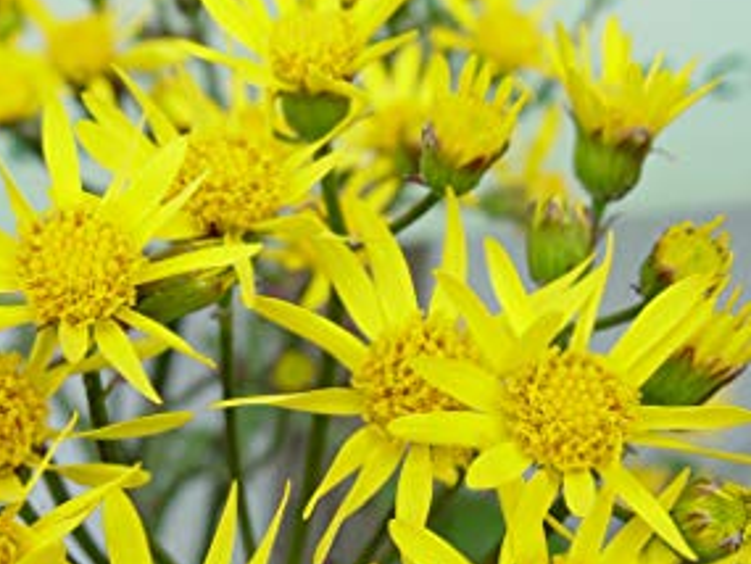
What distance is there between the green bud located at (557, 238) and the spot at (264, 159)? A rough figure will do. Tell me briefly.
They're about 2 cm apart.
What distance separates the green stem located at (233, 420) from the camera? A rough figure will do. Tell me briefly.
Around 14 cm.
For this image, determine the depth of the green bud located at (557, 238). A rough figure will do. Tell me briefly.
Around 14 cm.
Looking at this photo, what's the depth of the flower bud located at (686, 256)? A rough figure will do. Tell me briefly.
14 cm from the camera.
please estimate depth for the spot at (681, 333)
A rough figure will do. Tell me briefly.
13 cm or so.
The spot at (512, 351) — depth? A rough figure will do. Tell me briefly.
Close to 13 cm.
